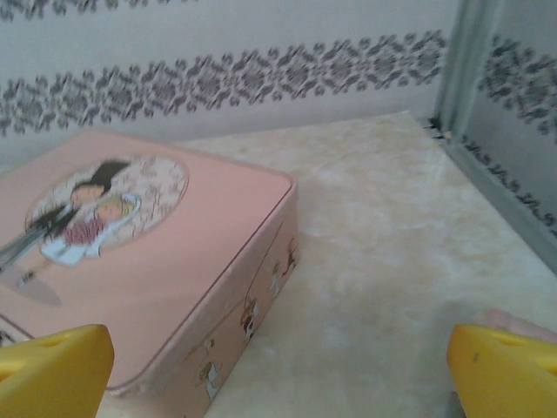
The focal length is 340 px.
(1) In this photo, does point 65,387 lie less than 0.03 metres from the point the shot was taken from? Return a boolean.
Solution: false
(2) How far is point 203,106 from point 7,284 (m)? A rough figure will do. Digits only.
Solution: 0.34
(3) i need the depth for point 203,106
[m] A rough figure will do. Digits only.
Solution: 0.48
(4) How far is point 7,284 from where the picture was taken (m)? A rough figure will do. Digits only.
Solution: 0.20
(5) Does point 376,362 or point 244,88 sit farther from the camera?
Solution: point 244,88
